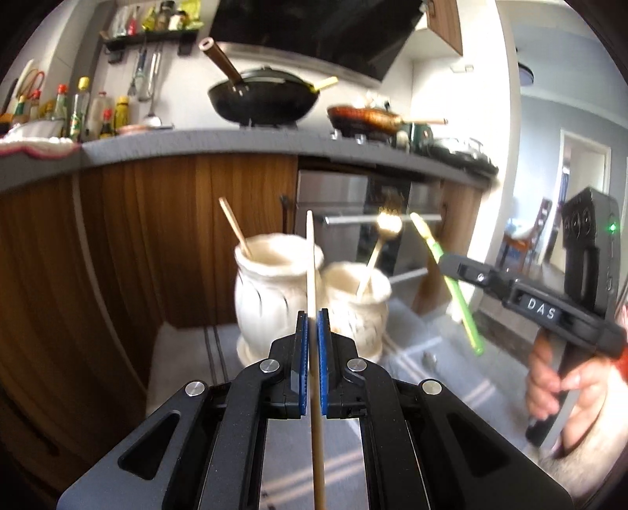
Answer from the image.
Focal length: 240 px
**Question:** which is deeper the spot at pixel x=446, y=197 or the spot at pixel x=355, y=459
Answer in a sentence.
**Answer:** Of the spot at pixel x=446, y=197 and the spot at pixel x=355, y=459, the one farther from the camera is the spot at pixel x=446, y=197.

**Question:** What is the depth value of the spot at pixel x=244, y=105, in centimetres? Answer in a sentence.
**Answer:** The camera depth at the spot at pixel x=244, y=105 is 54.6 centimetres.

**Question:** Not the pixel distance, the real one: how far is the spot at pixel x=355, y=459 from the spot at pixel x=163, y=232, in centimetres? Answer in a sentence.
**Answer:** The actual distance between the spot at pixel x=355, y=459 and the spot at pixel x=163, y=232 is close to 47.6 centimetres.

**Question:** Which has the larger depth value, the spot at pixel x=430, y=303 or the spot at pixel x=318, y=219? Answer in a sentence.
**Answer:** Depth comparison of the spot at pixel x=430, y=303 and the spot at pixel x=318, y=219: the farther is the spot at pixel x=430, y=303.

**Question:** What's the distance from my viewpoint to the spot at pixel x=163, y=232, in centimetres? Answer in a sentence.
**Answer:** The camera is separated from the spot at pixel x=163, y=232 by 40.5 centimetres.

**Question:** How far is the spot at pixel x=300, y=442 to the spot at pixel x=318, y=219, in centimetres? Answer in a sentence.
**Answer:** Measured in 3D, the distance from the spot at pixel x=300, y=442 to the spot at pixel x=318, y=219 is 47.5 centimetres.

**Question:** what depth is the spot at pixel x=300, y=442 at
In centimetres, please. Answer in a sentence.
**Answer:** The camera sees the spot at pixel x=300, y=442 at a depth of 19.0 centimetres.

